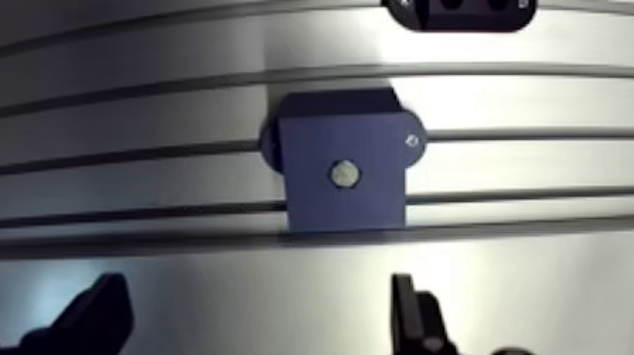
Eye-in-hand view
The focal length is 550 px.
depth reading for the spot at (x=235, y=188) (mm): 413
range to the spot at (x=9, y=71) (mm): 381
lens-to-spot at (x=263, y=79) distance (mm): 385
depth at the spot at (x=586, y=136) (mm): 386
